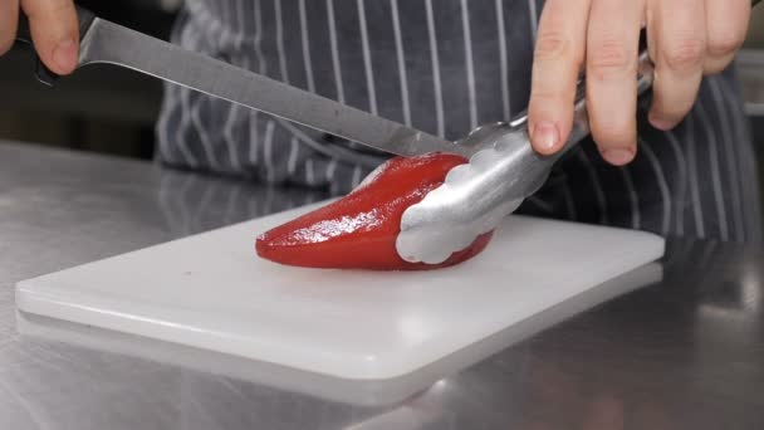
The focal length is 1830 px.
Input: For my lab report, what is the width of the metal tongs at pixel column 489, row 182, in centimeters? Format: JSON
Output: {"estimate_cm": 3.6}
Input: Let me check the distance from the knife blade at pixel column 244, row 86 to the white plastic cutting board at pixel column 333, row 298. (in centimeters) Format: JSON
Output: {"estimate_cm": 10.1}
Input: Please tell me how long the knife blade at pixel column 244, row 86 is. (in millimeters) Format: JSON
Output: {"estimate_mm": 195}
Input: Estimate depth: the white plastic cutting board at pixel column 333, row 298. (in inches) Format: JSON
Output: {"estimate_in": 29.3}
